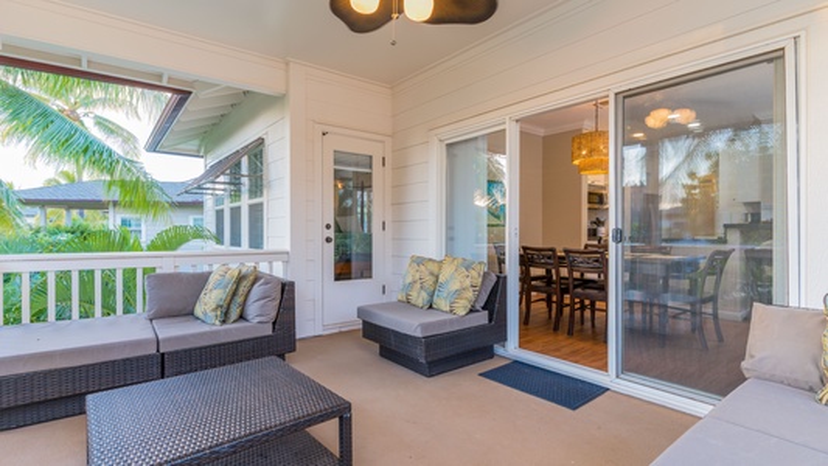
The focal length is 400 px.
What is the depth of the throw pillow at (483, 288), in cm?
351.0
